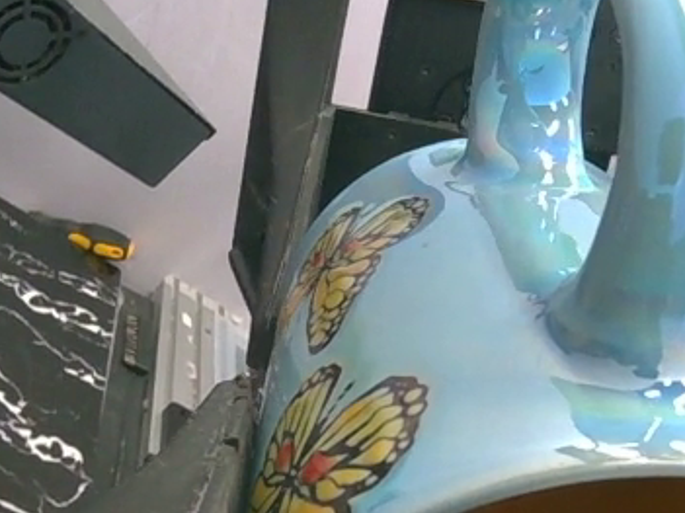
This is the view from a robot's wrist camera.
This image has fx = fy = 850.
[request] Looking at this photo, what's the depth of the point at (356, 268)?
[reply] 11.5 cm
[request] Q: distance between the point at (32, 119) and the point at (268, 256)?
[reply] 63.4 cm
[request] Can you estimate how far the point at (500, 270) is from the point at (356, 268)?
[reply] 2.4 cm
[request] The point at (500, 270) — depth?
[reply] 9.7 cm
